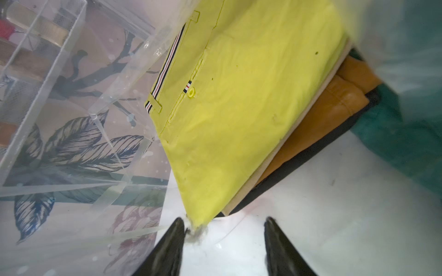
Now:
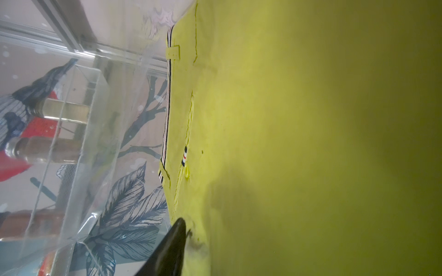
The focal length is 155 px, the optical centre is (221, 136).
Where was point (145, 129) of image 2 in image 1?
[113, 79]
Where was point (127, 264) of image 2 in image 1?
[68, 203]
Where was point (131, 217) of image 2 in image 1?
[82, 158]
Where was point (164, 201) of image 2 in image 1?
[120, 152]
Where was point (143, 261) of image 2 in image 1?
[89, 203]
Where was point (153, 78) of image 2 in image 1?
[131, 35]
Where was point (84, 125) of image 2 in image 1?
[56, 48]
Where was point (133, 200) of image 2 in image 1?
[87, 142]
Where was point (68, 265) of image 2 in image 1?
[0, 187]
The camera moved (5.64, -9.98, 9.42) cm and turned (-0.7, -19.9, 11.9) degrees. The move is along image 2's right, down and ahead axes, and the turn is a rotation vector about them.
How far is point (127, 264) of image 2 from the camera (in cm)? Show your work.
Same point in image 1: (68, 203)
Lens distortion: small, but non-square pixels can throw off triangulation
Estimated depth ≈ 41.3 cm
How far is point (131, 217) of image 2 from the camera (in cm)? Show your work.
Same point in image 1: (82, 158)
Lens distortion: small, but non-square pixels can throw off triangulation
Estimated depth ≈ 43.8 cm
